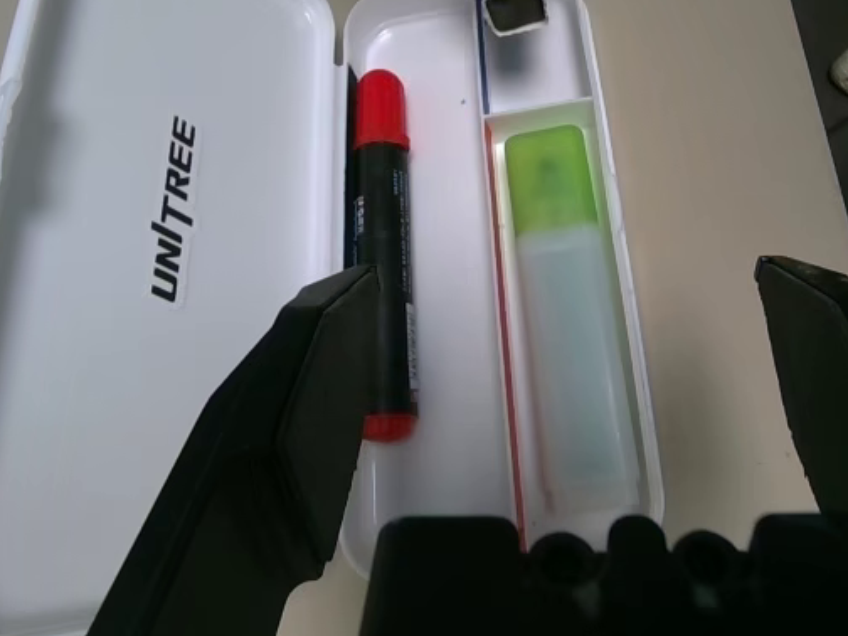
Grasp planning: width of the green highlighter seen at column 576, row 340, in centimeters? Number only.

2.7

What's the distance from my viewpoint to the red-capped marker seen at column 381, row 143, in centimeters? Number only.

21.8

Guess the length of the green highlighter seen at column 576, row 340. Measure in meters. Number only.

0.119

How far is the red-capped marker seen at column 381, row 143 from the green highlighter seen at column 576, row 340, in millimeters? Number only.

90

